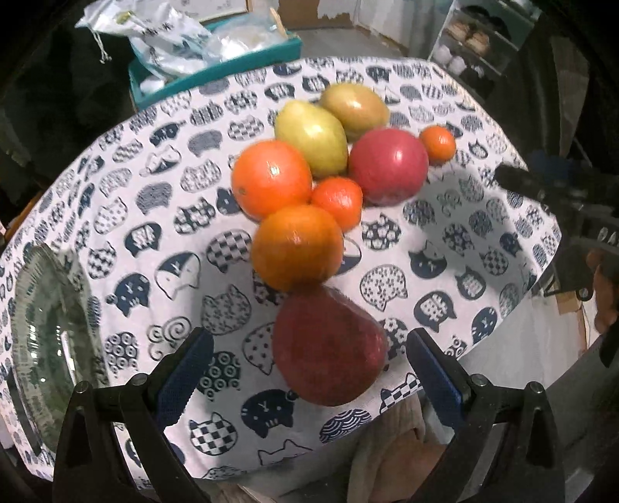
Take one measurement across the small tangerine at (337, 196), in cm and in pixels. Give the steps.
Physical span ≈ 4.3 cm
Endpoints: (320, 181), (361, 217)
Span in the image = √((361 − 320)² + (217 − 181)²) = 55 px
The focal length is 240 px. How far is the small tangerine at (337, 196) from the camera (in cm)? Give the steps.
Distance from the camera = focal length × physical span ÷ span in the image = 240 × 4.3 ÷ 55 = 18.8 cm
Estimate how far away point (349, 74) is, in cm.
26.0
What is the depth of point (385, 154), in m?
0.170
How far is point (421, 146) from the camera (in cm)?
17.5
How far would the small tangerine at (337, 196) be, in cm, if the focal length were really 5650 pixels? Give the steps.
Distance from the camera = focal length × physical span ÷ span in the image = 5650 × 4.3 ÷ 55 = 441.7 cm
